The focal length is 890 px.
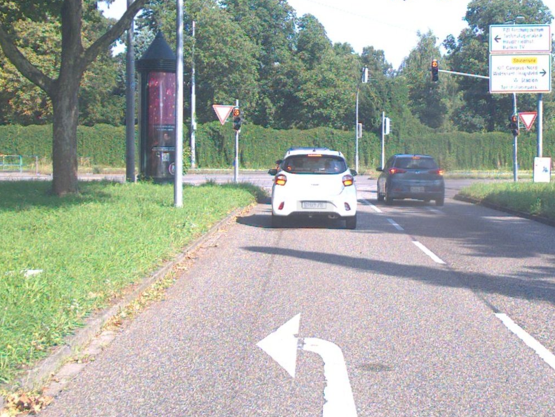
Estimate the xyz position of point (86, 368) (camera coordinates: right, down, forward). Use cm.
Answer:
(-131, 105, 634)

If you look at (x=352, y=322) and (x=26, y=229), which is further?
(x=26, y=229)

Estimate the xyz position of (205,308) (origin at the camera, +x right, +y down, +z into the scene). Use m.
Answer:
(-0.68, 0.91, 8.60)

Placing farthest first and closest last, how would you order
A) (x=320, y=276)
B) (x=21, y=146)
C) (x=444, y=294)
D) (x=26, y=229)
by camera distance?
(x=21, y=146) → (x=26, y=229) → (x=320, y=276) → (x=444, y=294)

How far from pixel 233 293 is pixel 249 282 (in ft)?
2.58

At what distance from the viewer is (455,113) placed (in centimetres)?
7554

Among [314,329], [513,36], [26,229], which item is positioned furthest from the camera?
[513,36]

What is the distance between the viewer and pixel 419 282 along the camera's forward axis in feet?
34.0

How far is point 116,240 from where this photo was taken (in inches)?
466

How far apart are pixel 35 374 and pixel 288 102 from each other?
70.9m

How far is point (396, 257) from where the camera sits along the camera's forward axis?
41.9ft

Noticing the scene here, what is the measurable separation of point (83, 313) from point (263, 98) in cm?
6763

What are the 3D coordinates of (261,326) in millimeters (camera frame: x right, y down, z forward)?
(-135, 962, 7780)

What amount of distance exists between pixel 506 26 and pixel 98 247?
78.7 ft

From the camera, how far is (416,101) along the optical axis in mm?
78575

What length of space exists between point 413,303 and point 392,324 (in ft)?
3.76

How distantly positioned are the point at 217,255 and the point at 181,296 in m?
3.94

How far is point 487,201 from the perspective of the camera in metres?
27.0

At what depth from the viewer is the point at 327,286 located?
1009 cm

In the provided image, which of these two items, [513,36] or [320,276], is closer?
[320,276]

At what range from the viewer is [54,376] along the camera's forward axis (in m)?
6.09

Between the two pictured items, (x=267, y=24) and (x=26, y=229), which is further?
(x=267, y=24)

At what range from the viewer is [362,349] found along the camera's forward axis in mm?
6901
